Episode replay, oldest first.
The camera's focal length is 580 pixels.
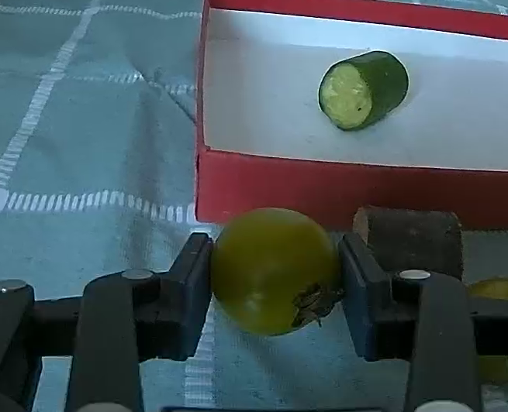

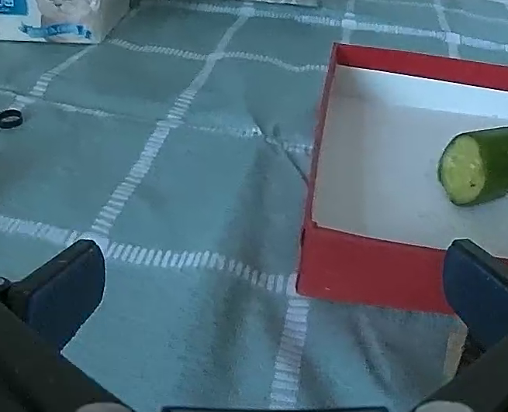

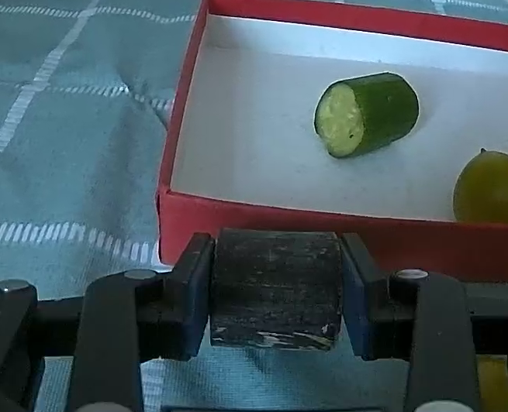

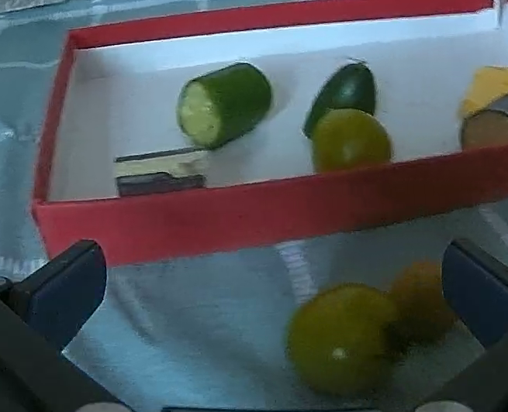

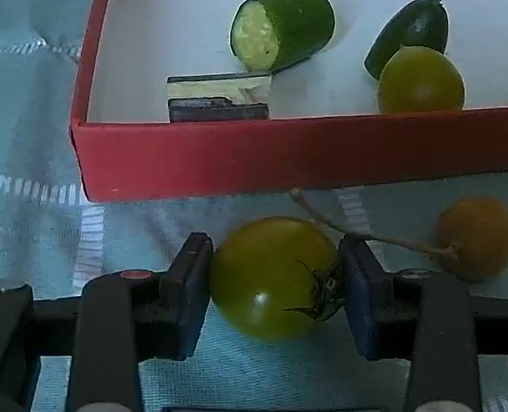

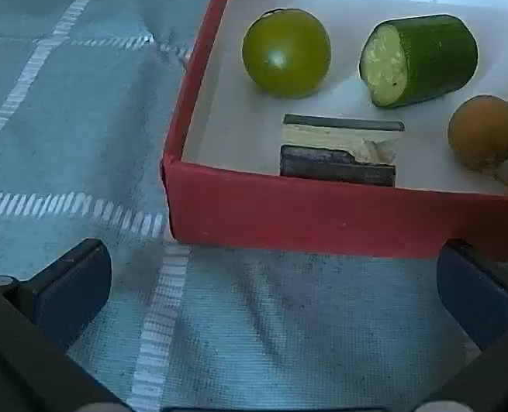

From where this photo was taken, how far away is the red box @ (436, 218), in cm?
15.9 cm
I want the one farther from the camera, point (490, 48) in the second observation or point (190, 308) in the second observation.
point (490, 48) in the second observation
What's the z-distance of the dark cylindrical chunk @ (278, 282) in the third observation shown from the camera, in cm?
13.5 cm
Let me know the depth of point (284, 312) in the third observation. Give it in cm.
13.6 cm
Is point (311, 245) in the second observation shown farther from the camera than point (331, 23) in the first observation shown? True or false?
false
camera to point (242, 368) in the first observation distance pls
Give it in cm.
17.6 cm
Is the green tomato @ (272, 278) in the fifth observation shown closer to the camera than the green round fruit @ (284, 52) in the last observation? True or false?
true
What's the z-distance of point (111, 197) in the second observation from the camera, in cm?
26.1 cm
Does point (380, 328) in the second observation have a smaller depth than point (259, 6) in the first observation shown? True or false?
true
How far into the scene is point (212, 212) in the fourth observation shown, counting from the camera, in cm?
21.1 cm
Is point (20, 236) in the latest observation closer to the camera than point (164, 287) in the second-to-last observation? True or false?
false
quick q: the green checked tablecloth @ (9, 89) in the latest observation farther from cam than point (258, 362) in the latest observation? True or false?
true
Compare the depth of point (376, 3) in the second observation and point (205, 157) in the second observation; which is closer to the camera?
point (205, 157) in the second observation
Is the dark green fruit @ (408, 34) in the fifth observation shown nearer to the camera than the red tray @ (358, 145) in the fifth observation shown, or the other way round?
the red tray
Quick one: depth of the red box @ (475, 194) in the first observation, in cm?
22.1 cm
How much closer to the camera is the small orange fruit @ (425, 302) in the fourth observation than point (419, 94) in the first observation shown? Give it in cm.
15.1 cm
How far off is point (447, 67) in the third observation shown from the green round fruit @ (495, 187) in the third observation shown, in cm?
16.0 cm
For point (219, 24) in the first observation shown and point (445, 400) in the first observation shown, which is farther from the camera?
point (219, 24) in the first observation shown
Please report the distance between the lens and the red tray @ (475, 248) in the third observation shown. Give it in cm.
19.4 cm
